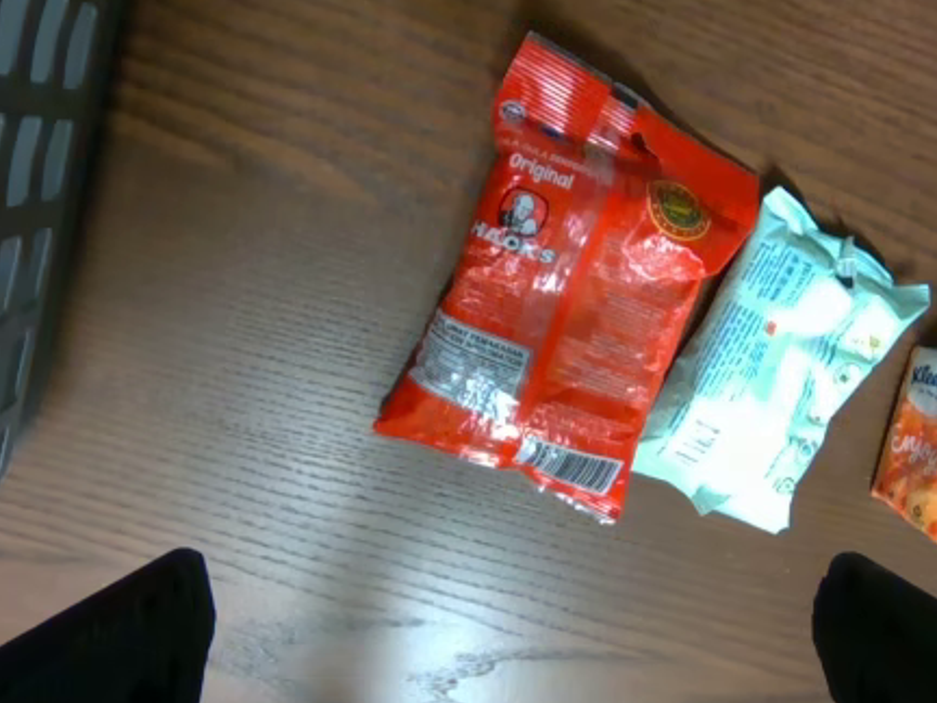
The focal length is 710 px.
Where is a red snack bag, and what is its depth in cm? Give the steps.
Position in the image: (617, 211)
Edges: (506, 465), (646, 106)
Size in the image = sqrt((646 - 506)^2 + (465 - 106)^2) = 385 px
True size: about 15.0 cm
Distance = focal length * true size / size in the image = 710 * 15.0 / 385 = 27.7 cm
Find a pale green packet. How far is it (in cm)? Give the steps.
Position in the image: (799, 330)
Edges: (689, 495), (853, 241)
Size in the image = sqrt((853 - 689)^2 + (495 - 241)^2) = 302 px
True size: about 12.7 cm
Distance = focal length * true size / size in the image = 710 * 12.7 / 302 = 29.9 cm
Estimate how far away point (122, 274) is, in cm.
28.5
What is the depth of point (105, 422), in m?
0.30
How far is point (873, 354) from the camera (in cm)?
29.0
